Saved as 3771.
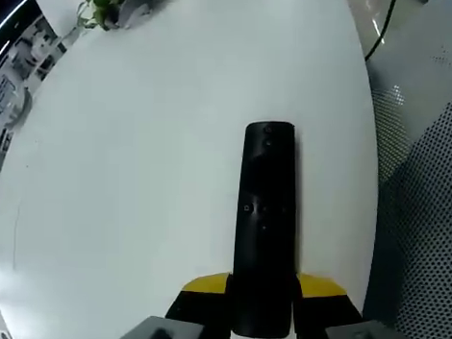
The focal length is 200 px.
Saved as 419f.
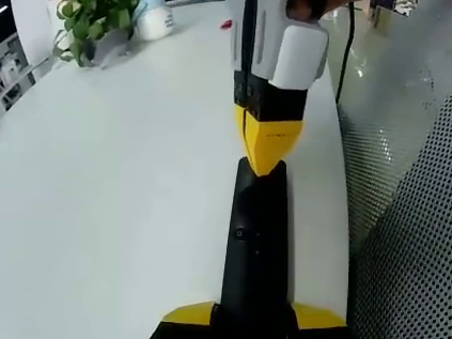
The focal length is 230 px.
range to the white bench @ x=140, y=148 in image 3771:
19.3 cm
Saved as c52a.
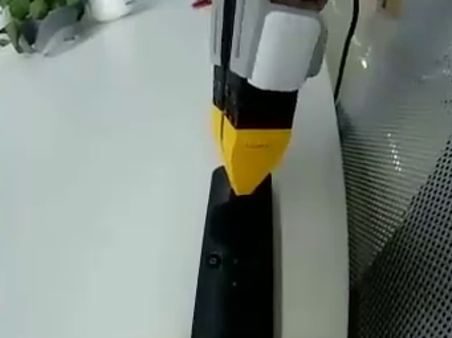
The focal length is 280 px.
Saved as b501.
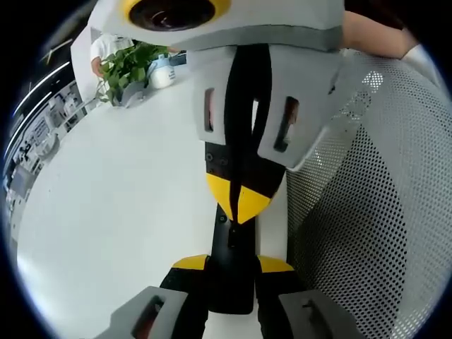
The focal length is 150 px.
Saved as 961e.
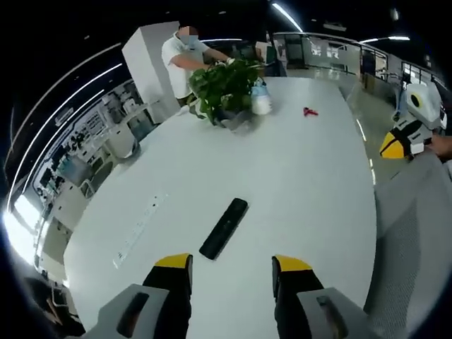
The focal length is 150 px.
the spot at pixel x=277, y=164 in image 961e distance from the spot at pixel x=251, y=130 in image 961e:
22.0 cm
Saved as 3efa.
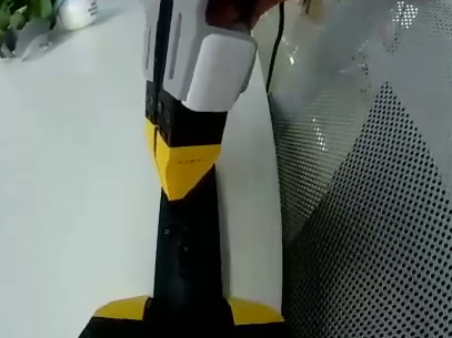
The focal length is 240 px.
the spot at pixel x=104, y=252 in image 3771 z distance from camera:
16.1 cm
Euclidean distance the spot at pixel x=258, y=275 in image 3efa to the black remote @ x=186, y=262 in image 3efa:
4.6 cm
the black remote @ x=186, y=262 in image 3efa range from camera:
11.8 cm
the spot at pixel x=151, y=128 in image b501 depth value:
26.7 cm
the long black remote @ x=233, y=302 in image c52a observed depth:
12.1 cm
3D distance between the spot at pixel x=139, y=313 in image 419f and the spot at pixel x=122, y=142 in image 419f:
18.1 cm
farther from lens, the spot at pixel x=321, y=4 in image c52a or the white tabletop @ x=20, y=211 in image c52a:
the white tabletop @ x=20, y=211 in image c52a
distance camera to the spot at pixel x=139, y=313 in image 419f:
11.9 cm
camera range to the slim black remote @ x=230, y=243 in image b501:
11.6 cm
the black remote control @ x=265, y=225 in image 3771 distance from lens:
10.8 cm
